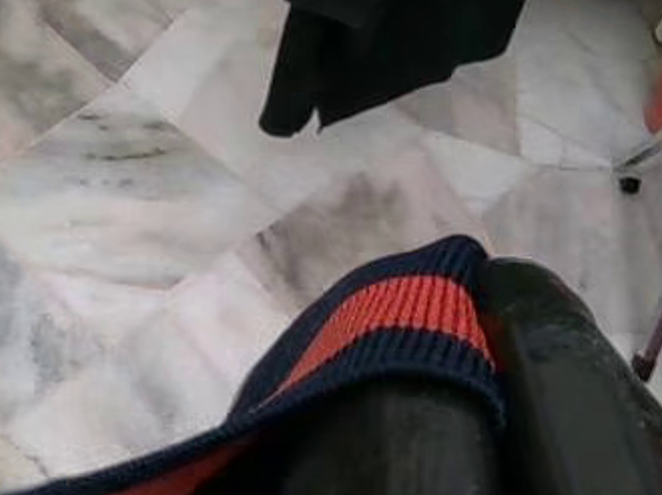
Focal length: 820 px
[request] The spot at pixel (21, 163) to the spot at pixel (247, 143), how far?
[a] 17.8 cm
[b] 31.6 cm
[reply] b
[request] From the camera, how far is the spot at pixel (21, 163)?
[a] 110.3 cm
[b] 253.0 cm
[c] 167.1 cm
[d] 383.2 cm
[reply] a
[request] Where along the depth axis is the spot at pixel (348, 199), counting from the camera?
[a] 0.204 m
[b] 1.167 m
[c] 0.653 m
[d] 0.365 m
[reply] b
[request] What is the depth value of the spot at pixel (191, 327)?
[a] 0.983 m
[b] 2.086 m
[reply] a
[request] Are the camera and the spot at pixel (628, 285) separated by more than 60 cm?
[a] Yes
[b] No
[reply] a
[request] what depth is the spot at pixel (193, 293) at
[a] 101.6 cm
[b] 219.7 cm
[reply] a
